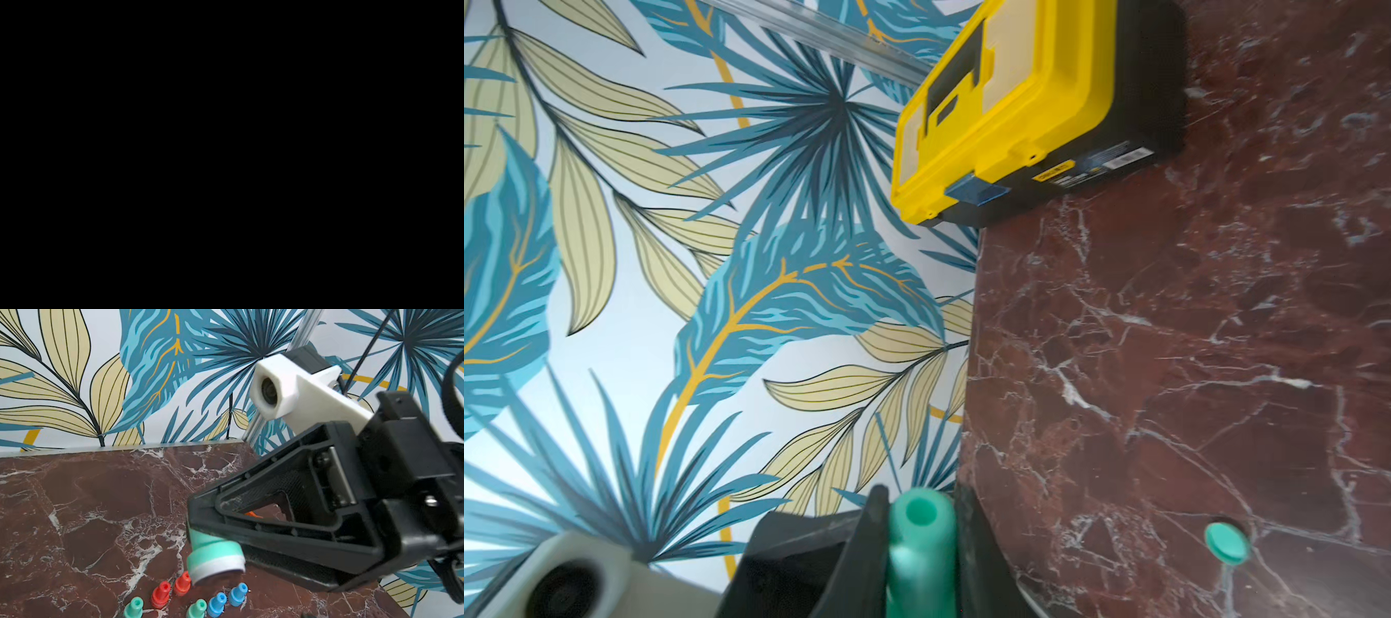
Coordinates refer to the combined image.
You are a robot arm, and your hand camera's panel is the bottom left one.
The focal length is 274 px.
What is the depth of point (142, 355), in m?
0.594
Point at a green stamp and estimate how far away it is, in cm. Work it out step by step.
Location: (215, 557)
Opposite edges: (187, 556), (238, 542)
Apparent span = sqrt((238 - 187)^2 + (556 - 542)^2) = 53 px
True span: about 2.3 cm
Distance from the camera = focal length * true span / apparent span = 274 * 2.3 / 53 = 11.9 cm
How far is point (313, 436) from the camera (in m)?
0.138
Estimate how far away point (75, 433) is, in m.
0.611
